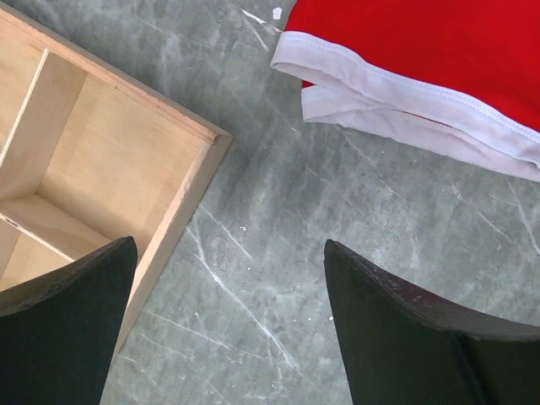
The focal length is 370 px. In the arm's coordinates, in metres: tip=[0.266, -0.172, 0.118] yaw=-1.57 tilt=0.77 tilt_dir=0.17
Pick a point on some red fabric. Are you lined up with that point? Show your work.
Red fabric: at (509, 51)
Spot straight below the gripper: (260, 210)
Offset right in the image ≈ 0.144 m
Offset up in the image ≈ 0.099 m
Image right, in the arm's axes = (cos(yaw), sin(yaw)) = (cos(-1.57), sin(-1.57)) = (0.001, -1.000)
Image up, in the arm's axes = (-sin(yaw), cos(yaw)) = (1.000, 0.001)
Move = offset right * image right + offset up * image up = 0.144 * (0.001, -1.000) + 0.099 * (1.000, 0.001) = (0.099, -0.144) m
Target = tip + move = (0.266, -0.172) + (0.099, -0.144) = (0.365, -0.316) m
Distance to move = sqrt(0.099^2 + (-0.144)^2) = 0.175 m
Lined up (within 0.02 m)? 0.175 >= 0.02, so no
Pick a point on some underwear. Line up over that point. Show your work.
Underwear: at (461, 78)
Spot straight below the gripper: (260, 210)
Offset right in the image ≈ 0.118 m
Offset up in the image ≈ 0.083 m
Image right, in the arm's axes = (cos(yaw), sin(yaw)) = (cos(-1.57), sin(-1.57)) = (0.001, -1.000)
Image up, in the arm's axes = (-sin(yaw), cos(yaw)) = (1.000, 0.001)
Move = offset right * image right + offset up * image up = 0.118 * (0.001, -1.000) + 0.083 * (1.000, 0.001) = (0.083, -0.118) m
Target = tip + move = (0.266, -0.172) + (0.083, -0.118) = (0.349, -0.290) m
Distance to move = sqrt(0.083^2 + (-0.118)^2) = 0.144 m
Already lined up (within 0.02 m)? 0.144 >= 0.02, so no
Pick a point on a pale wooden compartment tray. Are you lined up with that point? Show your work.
Pale wooden compartment tray: at (49, 162)
Spot straight below the gripper: (260, 210)
Offset right in the image ≈ -0.156 m
Offset up in the image ≈ 0.032 m
Image right, in the arm's axes = (cos(yaw), sin(yaw)) = (cos(-1.57), sin(-1.57)) = (0.001, -1.000)
Image up, in the arm's axes = (-sin(yaw), cos(yaw)) = (1.000, 0.001)
Move = offset right * image right + offset up * image up = -0.156 * (0.001, -1.000) + 0.032 * (1.000, 0.001) = (0.032, 0.156) m
Target = tip + move = (0.266, -0.172) + (0.032, 0.156) = (0.298, -0.016) m
Distance to move = sqrt(0.032^2 + 0.156^2) = 0.159 m
Lined up (within 0.02 m)? 0.159 >= 0.02, so no
